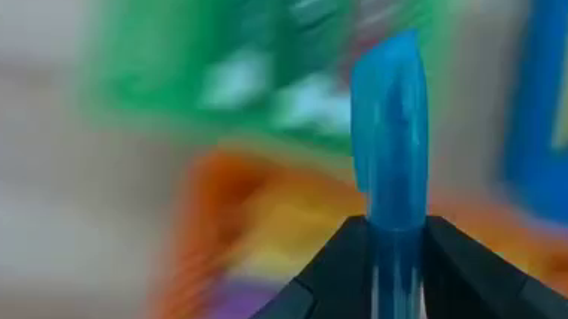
**Give the depth of the bins @ (x=257, y=29) relative to the camera.
A: 298 mm B: 422 mm C: 210 mm**
C

**The surface at (x=21, y=109) or the surface at (x=383, y=145): which one is nearer the camera?
A: the surface at (x=21, y=109) B: the surface at (x=383, y=145)**
B

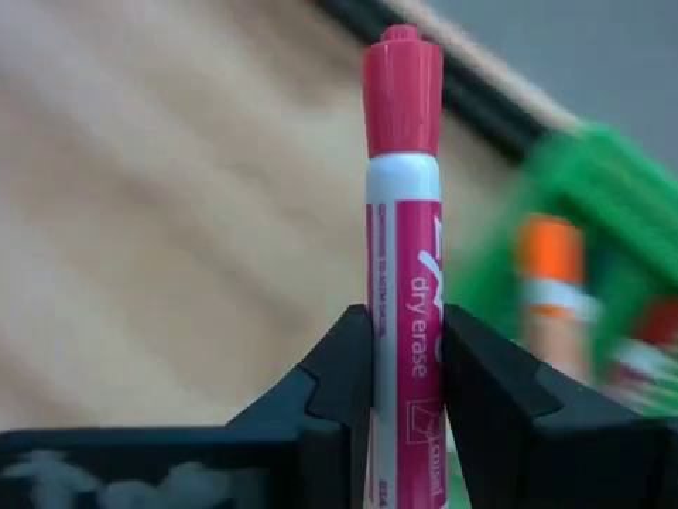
**Give the depth of the pink marker @ (x=404, y=212) relative to the camera.
A: 143 mm B: 58 mm C: 91 mm**
C

**The green bin @ (x=626, y=255) or the orange-capped marker @ (x=550, y=289): which one is nearer the camera?
A: the orange-capped marker B: the green bin**
A

